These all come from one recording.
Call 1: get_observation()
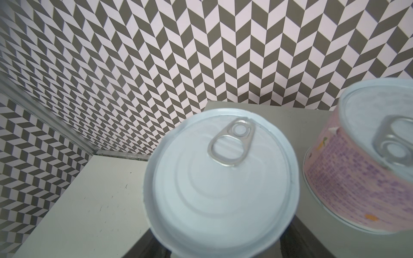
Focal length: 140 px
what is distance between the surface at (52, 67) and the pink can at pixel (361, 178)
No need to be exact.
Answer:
609 mm
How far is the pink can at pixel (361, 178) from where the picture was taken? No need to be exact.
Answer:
73 mm
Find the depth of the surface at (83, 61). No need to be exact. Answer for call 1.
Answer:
336 mm
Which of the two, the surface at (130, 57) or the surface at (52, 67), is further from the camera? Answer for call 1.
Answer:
the surface at (52, 67)
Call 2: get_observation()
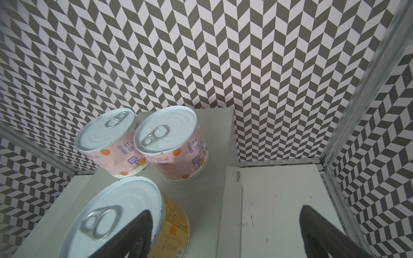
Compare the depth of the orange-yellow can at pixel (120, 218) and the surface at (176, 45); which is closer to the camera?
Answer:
the orange-yellow can at pixel (120, 218)
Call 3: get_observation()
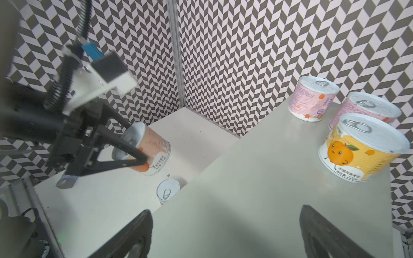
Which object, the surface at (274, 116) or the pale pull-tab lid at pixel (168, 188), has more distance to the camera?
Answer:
the pale pull-tab lid at pixel (168, 188)
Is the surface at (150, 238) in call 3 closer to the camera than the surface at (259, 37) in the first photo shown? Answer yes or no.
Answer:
yes
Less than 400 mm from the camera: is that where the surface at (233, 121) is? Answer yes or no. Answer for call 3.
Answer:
no
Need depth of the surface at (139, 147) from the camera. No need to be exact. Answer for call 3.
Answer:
237 mm
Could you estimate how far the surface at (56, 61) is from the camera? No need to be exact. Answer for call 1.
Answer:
350 mm
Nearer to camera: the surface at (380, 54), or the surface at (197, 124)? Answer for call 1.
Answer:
the surface at (197, 124)
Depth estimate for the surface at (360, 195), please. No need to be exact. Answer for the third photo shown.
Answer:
190 mm
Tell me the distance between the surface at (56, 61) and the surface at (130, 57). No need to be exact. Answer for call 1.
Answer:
208 mm
